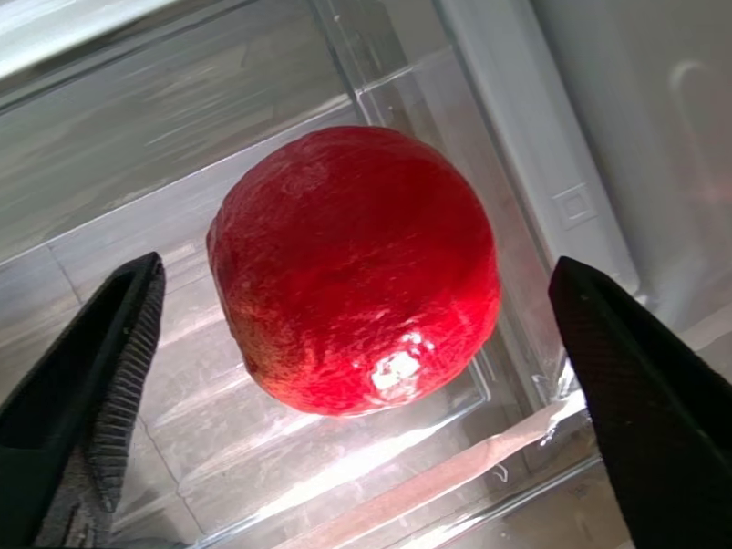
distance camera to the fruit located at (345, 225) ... 130 mm
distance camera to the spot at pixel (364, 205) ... 132 mm
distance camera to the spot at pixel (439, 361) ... 144 mm
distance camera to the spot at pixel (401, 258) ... 131 mm
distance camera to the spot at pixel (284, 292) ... 130 mm
